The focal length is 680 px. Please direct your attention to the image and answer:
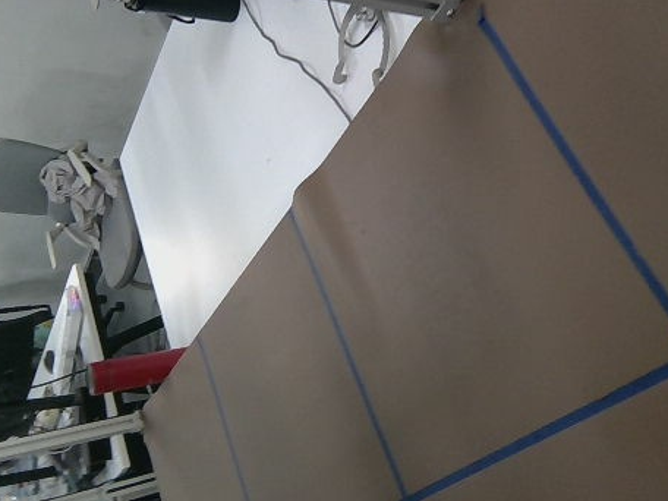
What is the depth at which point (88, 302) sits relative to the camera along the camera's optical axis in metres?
2.242

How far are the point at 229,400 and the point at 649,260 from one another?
790 mm

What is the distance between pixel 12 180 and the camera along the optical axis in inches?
112.40

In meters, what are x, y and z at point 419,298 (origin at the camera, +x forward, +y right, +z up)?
(0.724, 0.092, -0.051)

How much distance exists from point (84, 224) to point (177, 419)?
6.292 feet

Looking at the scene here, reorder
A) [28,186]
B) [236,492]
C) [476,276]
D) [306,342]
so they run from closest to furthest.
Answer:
1. [476,276]
2. [306,342]
3. [236,492]
4. [28,186]

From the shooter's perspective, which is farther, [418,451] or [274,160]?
[274,160]

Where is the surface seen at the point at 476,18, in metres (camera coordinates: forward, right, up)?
(0.621, 0.134, 0.218)

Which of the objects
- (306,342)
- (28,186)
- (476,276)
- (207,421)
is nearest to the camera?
(476,276)

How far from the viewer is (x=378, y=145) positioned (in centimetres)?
75.9

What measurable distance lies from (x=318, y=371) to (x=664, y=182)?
53.3cm

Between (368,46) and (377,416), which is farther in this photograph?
(368,46)

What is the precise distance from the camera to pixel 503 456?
64.5 cm

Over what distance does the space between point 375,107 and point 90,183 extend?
7.578 ft

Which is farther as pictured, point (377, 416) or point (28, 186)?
point (28, 186)

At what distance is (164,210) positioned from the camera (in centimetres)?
158.0

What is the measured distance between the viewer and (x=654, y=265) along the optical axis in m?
0.502

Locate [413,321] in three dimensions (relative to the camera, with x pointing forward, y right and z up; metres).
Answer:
(0.734, 0.086, -0.077)

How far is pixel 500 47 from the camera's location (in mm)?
603

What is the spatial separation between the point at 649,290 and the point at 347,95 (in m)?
0.569

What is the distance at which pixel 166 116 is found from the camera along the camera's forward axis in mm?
1534

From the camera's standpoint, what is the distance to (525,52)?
0.581m

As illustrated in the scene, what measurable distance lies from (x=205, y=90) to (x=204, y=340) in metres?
0.506
